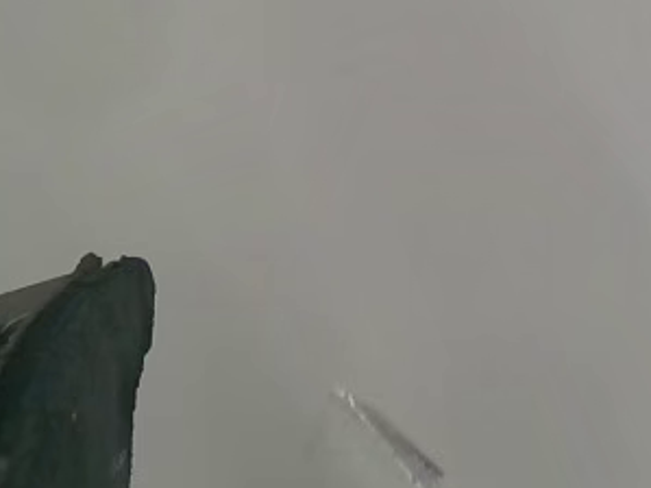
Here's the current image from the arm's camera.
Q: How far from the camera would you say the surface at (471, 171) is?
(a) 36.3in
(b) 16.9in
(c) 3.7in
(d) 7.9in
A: d
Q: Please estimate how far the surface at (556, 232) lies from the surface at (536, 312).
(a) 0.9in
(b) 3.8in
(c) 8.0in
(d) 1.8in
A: a
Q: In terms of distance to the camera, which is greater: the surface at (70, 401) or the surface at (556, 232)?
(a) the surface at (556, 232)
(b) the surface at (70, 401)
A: a
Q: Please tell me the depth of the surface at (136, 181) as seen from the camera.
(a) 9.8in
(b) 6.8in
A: b
